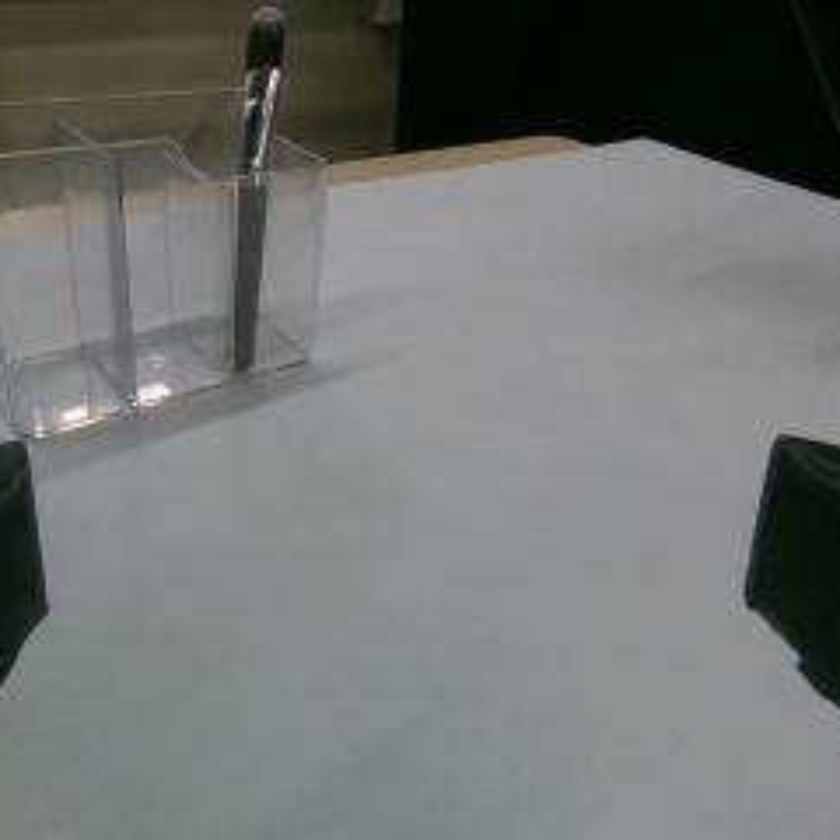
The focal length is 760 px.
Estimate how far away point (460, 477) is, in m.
0.272
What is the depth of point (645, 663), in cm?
21.0
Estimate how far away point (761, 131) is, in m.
1.031
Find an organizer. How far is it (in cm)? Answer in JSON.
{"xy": [99, 183], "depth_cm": 23.5}
